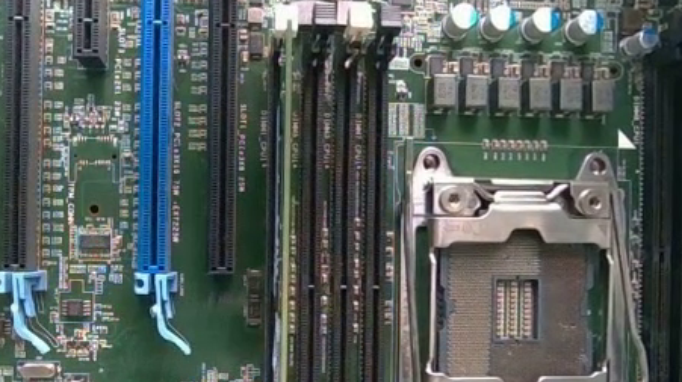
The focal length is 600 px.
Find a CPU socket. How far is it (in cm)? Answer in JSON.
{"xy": [516, 293], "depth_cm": 19.5}
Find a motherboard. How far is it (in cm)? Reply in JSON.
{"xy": [176, 194], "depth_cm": 19.1}
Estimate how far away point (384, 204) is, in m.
0.192
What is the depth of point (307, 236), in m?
0.191
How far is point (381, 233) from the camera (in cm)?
19.2
